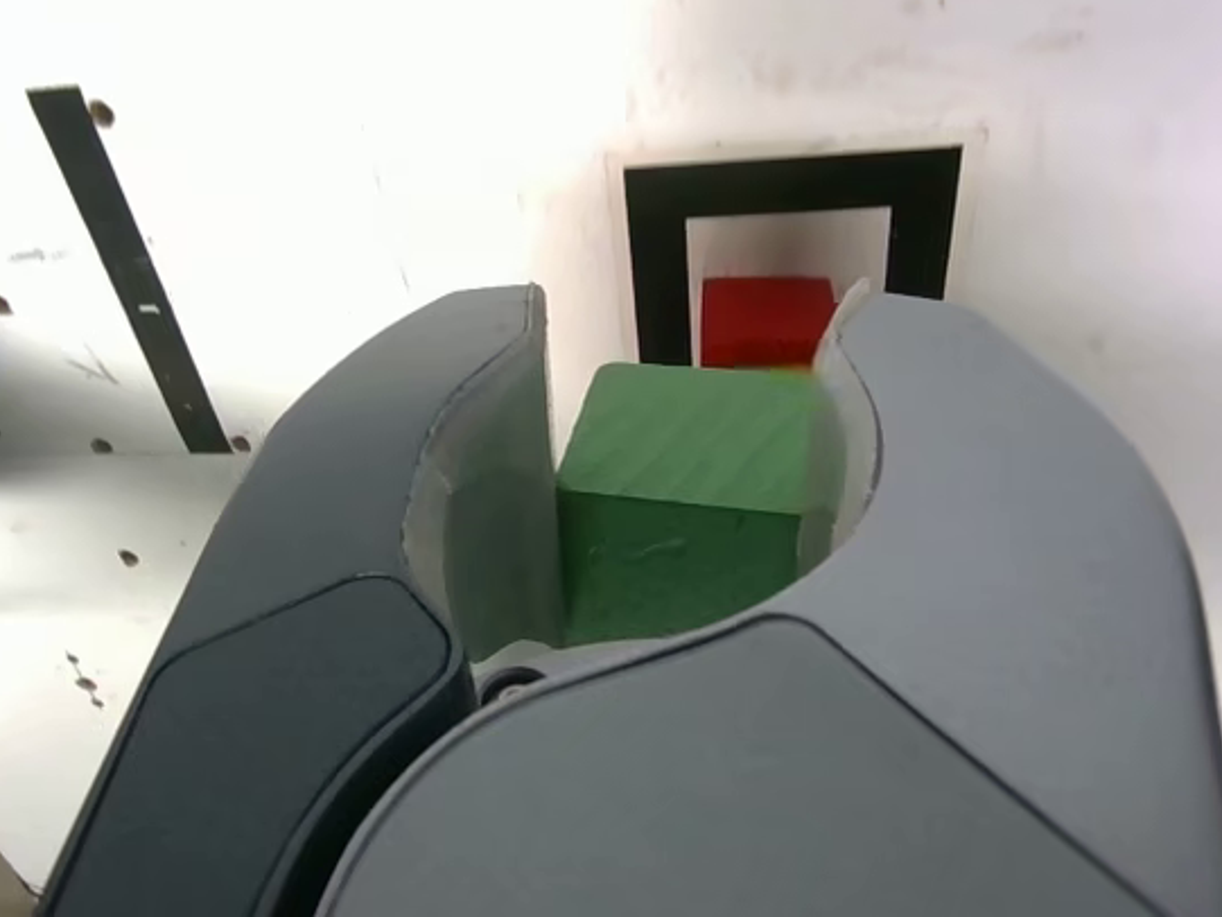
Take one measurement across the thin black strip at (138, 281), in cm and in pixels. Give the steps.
True size ≈ 14.8 cm
Opposite edges: (51, 88), (215, 452)
Apparent size = √((215 - 51)² + (452 - 88)²) = 399 px
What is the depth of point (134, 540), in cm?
40.1
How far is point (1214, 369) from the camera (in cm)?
27.6
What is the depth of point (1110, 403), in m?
0.288
